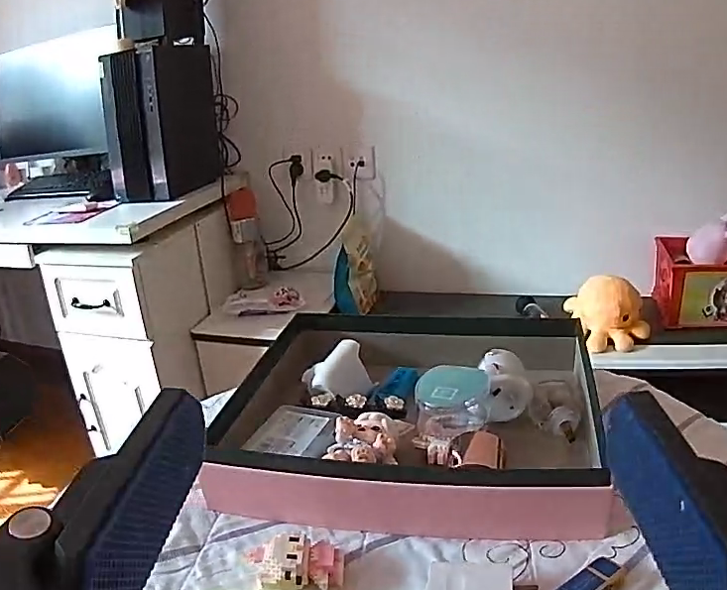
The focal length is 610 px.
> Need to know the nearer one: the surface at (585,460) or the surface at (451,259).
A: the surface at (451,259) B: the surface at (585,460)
B
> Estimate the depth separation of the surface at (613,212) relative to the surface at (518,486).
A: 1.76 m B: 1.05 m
B
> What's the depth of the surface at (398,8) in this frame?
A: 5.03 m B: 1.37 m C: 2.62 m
B
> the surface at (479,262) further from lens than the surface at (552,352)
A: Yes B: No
A
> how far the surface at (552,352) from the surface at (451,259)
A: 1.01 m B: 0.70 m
A
